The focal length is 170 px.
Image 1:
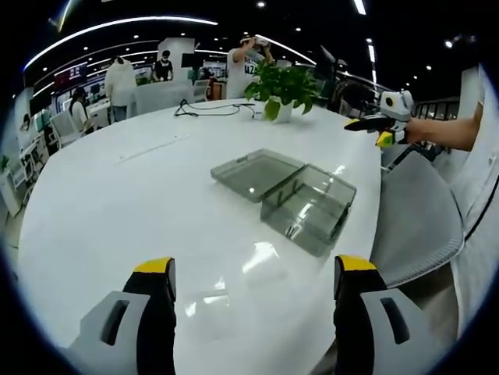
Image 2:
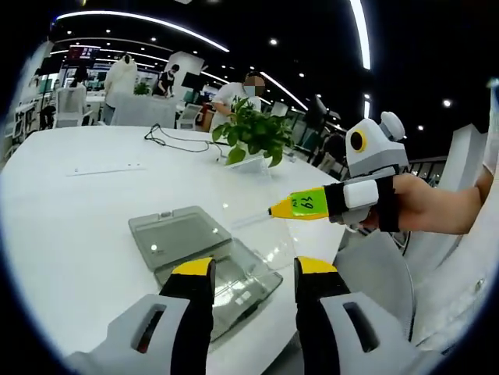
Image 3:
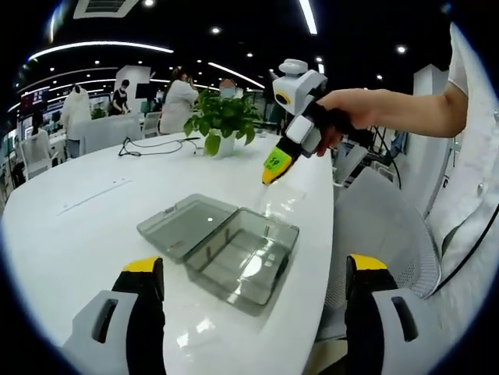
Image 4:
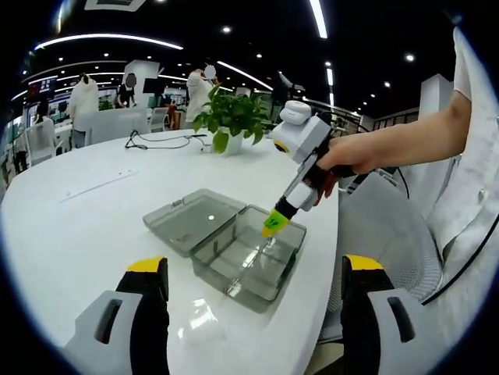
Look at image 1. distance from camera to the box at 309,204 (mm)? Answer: 289
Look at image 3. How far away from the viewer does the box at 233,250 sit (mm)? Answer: 260
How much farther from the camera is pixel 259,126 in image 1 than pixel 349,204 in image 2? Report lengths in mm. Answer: 515
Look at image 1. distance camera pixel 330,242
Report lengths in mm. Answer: 173
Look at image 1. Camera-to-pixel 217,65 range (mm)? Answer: 4101
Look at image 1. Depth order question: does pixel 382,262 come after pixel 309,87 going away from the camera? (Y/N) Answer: N
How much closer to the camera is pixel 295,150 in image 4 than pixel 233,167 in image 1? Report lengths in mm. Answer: 105
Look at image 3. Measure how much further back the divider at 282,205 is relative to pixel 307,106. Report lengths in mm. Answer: 238
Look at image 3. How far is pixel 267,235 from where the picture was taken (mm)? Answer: 293
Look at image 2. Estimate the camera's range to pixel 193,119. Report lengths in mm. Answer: 2716
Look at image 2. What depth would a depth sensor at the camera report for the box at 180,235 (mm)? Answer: 260
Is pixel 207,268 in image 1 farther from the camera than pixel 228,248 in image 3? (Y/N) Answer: N
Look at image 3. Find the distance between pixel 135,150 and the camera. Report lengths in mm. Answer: 682
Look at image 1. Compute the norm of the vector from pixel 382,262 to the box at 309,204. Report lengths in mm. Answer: 175
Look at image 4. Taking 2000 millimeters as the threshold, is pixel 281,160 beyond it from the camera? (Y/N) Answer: N
